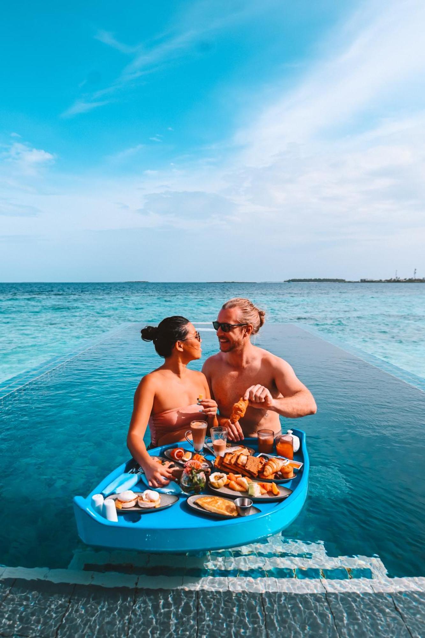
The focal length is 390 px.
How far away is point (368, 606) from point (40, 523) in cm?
264

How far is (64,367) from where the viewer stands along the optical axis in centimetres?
865

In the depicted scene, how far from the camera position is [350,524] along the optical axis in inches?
130

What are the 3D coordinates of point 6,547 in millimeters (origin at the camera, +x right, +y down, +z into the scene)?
(-1571, 1740, 2957)

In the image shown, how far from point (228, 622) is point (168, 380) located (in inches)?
63.2

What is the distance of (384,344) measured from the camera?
13141 millimetres

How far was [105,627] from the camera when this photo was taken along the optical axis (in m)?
2.04

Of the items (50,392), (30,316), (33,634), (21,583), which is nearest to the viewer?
(33,634)

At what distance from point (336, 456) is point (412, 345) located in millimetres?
9744

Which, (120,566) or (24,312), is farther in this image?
(24,312)

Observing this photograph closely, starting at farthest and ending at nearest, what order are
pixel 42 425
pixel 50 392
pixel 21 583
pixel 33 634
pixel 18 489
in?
pixel 50 392 → pixel 42 425 → pixel 18 489 → pixel 21 583 → pixel 33 634

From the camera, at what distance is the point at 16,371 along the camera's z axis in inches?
340

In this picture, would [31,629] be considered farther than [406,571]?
No

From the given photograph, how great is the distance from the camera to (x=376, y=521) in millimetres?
3334

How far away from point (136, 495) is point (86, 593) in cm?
65

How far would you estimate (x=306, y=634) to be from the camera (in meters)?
2.01

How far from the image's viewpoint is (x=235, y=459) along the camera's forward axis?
2.55 metres

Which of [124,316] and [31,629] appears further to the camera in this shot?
[124,316]

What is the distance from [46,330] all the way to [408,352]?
13.2 metres

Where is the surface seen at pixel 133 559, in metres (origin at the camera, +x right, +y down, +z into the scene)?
(-0.54, 1.63, 2.63)

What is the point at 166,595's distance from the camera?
2.26 meters

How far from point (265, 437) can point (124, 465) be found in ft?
3.37

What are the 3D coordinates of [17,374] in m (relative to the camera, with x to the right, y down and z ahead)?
(-4.18, 1.18, 8.32)
